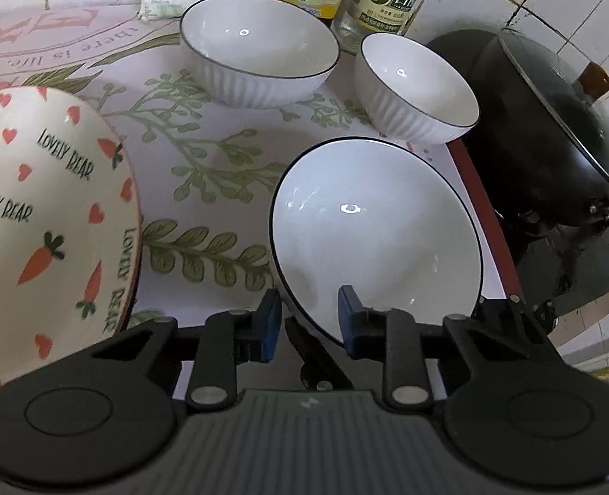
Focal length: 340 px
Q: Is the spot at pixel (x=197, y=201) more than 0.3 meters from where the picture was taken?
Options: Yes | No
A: No
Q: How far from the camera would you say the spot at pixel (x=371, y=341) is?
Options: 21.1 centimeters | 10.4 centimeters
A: 10.4 centimeters
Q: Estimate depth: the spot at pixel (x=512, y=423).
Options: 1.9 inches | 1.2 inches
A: 1.9 inches
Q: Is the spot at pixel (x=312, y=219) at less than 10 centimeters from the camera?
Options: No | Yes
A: No
